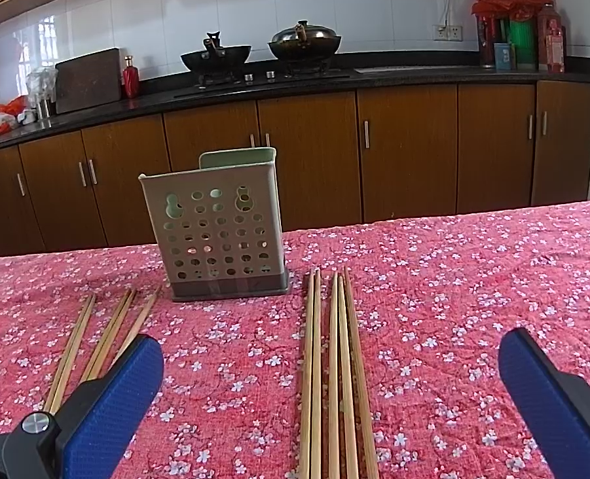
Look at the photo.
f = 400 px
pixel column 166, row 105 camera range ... 145.6 cm
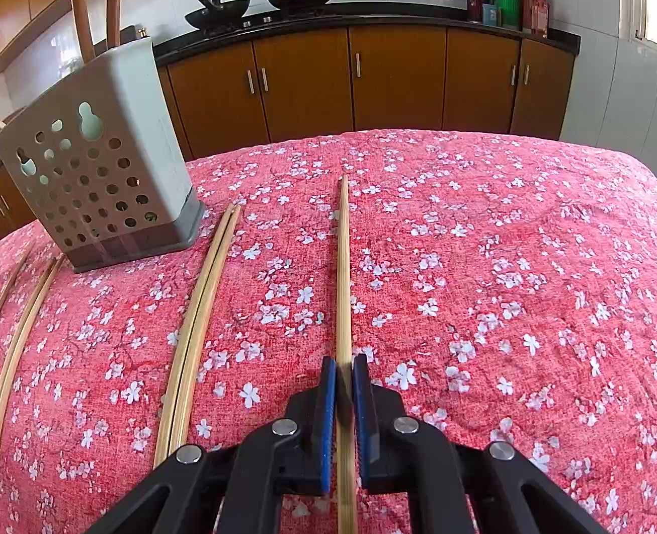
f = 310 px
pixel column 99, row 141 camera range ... 13.3 cm
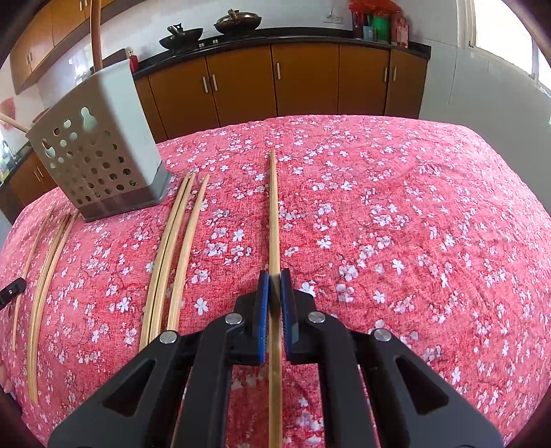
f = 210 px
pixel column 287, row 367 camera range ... 9.4 cm
